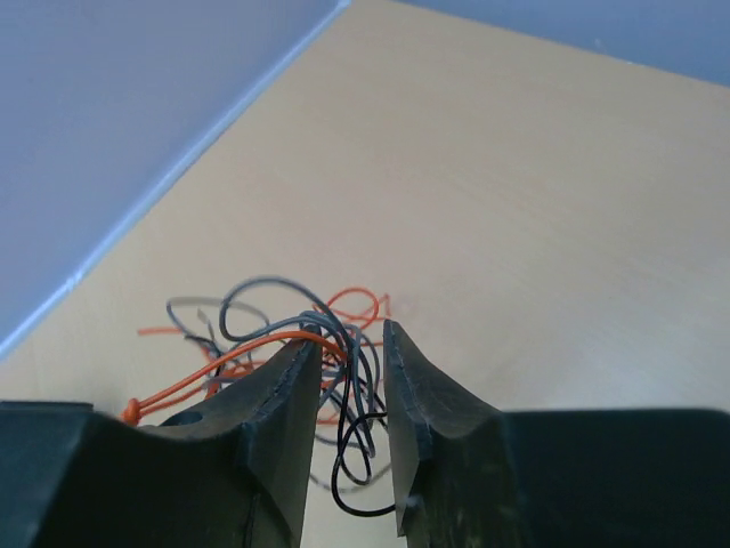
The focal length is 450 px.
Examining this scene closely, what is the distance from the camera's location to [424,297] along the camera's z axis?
1.049ft

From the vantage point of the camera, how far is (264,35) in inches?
21.54

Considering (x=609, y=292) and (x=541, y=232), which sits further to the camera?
(x=541, y=232)

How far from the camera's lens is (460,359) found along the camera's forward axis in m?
0.29

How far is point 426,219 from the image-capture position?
35.1 cm

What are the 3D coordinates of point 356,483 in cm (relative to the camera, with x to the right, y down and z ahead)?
(-0.7, 12.9, 28.2)

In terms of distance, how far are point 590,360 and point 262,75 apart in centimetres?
51.1

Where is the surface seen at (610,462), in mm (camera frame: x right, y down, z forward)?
(17, 13, 31)

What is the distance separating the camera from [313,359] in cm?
12.5

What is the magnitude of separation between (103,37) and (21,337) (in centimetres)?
38.1

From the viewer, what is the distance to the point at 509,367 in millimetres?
271

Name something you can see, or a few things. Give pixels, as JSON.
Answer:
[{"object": "cables", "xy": [285, 322]}]

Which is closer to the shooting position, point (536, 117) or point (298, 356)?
point (298, 356)

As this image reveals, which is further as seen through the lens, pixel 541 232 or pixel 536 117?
pixel 536 117

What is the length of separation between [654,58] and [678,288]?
189 millimetres

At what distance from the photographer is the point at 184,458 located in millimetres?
44

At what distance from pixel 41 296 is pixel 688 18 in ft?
2.36

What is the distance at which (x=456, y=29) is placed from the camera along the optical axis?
44.1 cm
